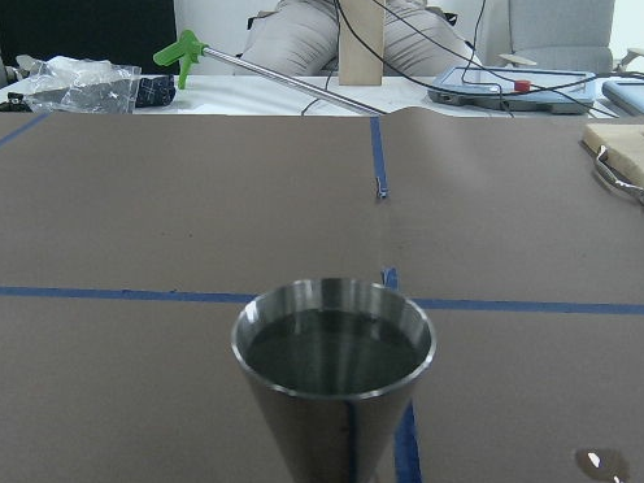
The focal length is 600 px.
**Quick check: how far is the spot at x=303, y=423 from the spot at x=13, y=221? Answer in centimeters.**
41.5 cm.

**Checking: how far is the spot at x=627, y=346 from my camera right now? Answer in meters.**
0.328 m.

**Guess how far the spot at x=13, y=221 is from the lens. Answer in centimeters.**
46.9 cm.

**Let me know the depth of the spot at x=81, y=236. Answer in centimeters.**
44.4 cm.

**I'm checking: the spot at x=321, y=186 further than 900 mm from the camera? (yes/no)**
No.

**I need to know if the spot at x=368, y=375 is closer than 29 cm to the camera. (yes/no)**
Yes.

